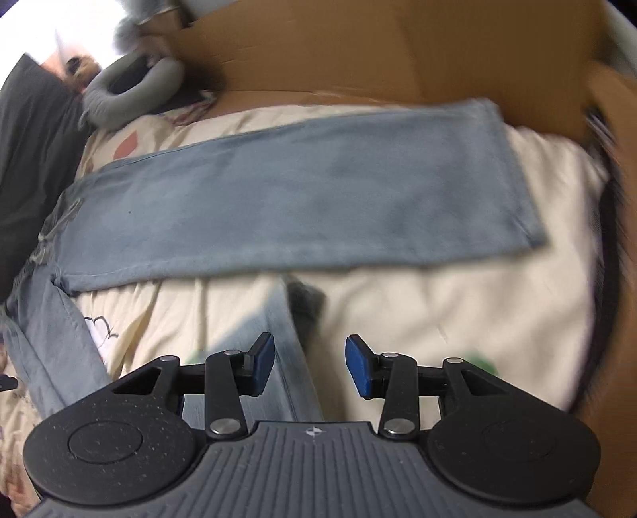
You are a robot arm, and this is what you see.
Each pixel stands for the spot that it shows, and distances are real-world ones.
est. distance pixel 253,303 to pixel 84,218 - 52 centimetres
pixel 84,218 observed depth - 48 centimetres
measured depth of pixel 184,246 - 32 centimetres
pixel 94,224 distance to camera - 45 centimetres
